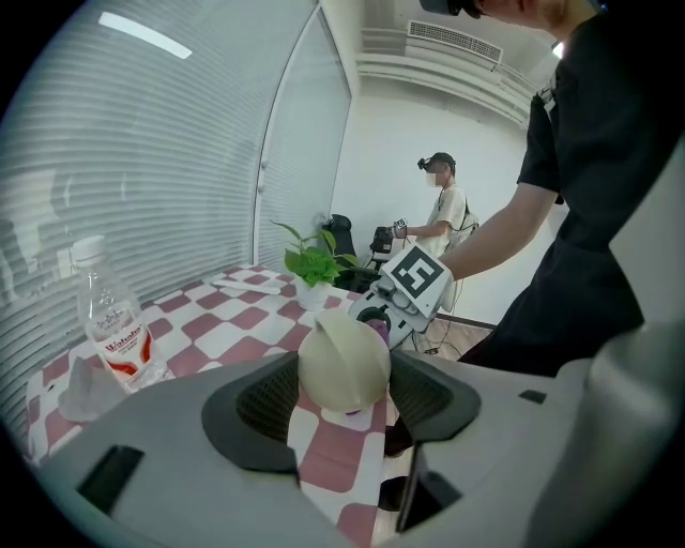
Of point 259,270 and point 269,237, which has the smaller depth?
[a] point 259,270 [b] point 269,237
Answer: [a]
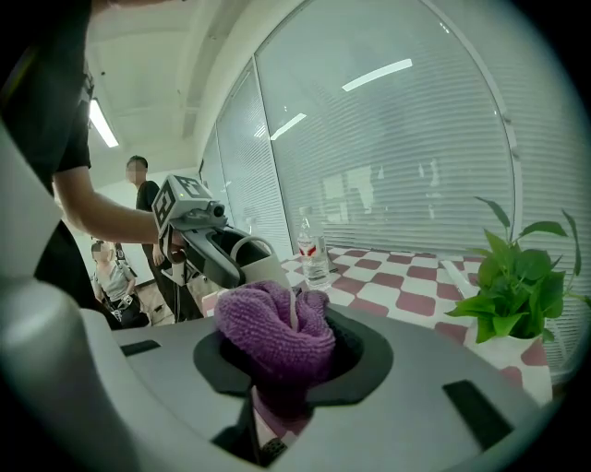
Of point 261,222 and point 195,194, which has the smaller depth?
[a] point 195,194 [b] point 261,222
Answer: [a]
